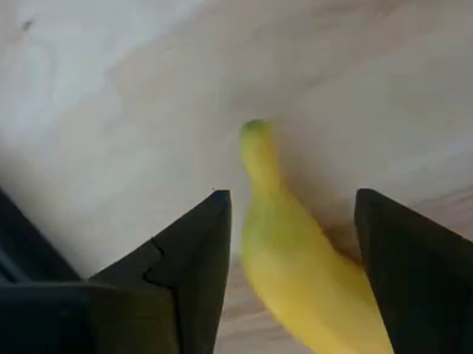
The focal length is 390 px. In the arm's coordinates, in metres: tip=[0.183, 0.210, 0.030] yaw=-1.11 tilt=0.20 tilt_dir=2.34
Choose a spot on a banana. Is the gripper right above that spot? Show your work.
Banana: pixel (292, 248)
Going straight down, the gripper lands at: (305, 145)
Offset right in the picture ~ -0.001 m
Offset up in the picture ~ -0.026 m
Picture right, in the arm's axes = (cos(yaw), sin(yaw)) = (cos(-1.11), sin(-1.11)) = (0.445, -0.896)
Picture up, in the arm's axes = (-sin(yaw), cos(yaw)) = (0.896, 0.445)
Move = offset right * picture right + offset up * picture up = -0.001 * (0.445, -0.896) + (-0.026) * (0.896, 0.445) = (-0.024, -0.011) m
Goal = tip + move = (0.183, 0.210) + (-0.024, -0.011) = (0.159, 0.199) m
Length of the move = sqrt((-0.024)**2 + (-0.011)**2) = 0.026 m
Lined up (within 0.02 m)? 0.026 >= 0.02, so no
